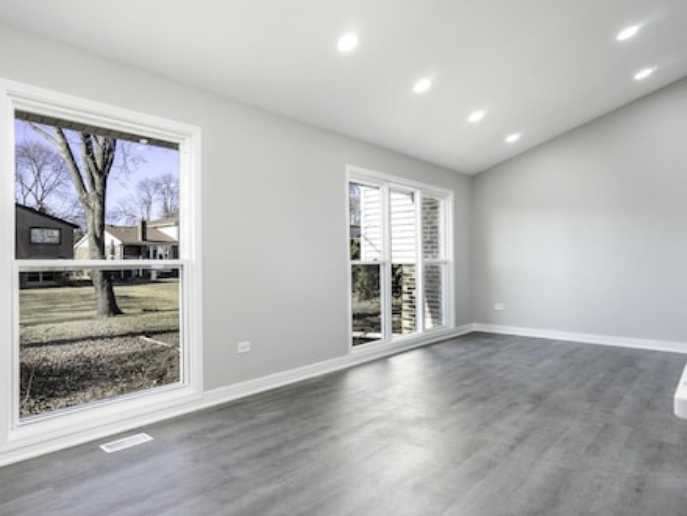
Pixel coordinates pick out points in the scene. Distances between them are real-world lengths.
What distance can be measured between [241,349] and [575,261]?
211 inches

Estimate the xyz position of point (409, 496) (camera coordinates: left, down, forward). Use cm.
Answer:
(-32, 121, 220)

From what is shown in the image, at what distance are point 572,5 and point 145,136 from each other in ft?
12.1

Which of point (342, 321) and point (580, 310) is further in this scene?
point (580, 310)

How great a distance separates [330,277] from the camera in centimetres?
476

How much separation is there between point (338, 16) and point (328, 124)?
163 centimetres

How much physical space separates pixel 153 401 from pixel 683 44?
6508 mm

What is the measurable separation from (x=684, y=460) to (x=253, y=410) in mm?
2811

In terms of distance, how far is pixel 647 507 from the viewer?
2263 millimetres

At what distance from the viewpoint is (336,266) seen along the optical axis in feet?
15.9

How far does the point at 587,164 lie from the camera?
22.1ft

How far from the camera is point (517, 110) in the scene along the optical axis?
18.3ft

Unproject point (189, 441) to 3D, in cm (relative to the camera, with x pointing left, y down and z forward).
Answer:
(104, 123, 270)

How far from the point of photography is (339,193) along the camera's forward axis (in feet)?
16.1

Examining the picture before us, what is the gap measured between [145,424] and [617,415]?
364 centimetres

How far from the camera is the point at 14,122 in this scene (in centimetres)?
242

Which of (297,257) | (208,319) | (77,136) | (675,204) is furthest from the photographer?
(675,204)

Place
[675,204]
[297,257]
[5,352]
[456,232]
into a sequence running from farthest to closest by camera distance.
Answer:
[456,232], [675,204], [297,257], [5,352]

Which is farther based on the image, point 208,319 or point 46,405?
point 208,319

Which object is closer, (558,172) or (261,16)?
(261,16)

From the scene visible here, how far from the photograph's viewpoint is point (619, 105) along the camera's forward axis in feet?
21.2

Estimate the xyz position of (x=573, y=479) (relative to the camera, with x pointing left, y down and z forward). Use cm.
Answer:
(-124, 122, 252)

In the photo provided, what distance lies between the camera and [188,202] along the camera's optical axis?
11.1 feet
